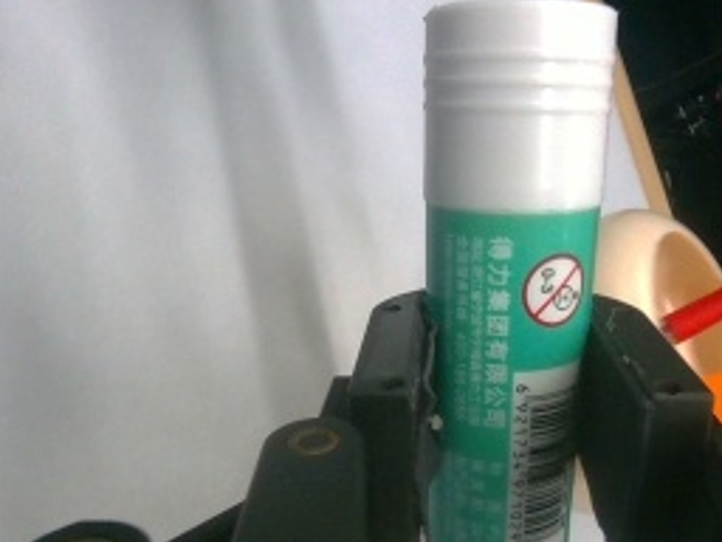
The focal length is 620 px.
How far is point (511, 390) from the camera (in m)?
0.09
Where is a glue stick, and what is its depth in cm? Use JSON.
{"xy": [520, 52], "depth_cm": 7.5}
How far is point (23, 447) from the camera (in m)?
0.15
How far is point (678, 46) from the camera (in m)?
1.38
